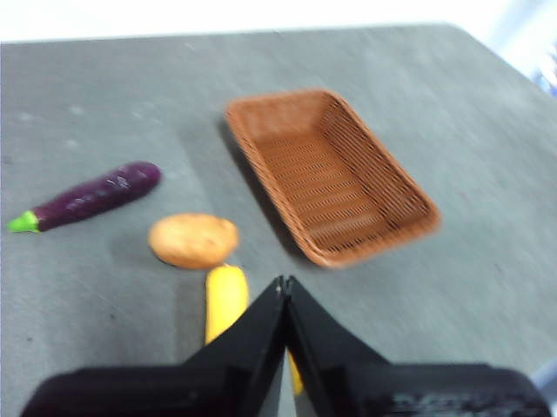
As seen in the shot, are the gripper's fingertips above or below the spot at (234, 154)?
Below.
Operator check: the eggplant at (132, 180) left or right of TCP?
Left.
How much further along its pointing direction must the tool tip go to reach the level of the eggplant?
About 34.0 centimetres.
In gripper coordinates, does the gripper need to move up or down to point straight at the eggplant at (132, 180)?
Down.
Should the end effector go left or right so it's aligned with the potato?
Left.
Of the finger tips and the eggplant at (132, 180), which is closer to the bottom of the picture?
The finger tips.
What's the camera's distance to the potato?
About 41.0 centimetres.
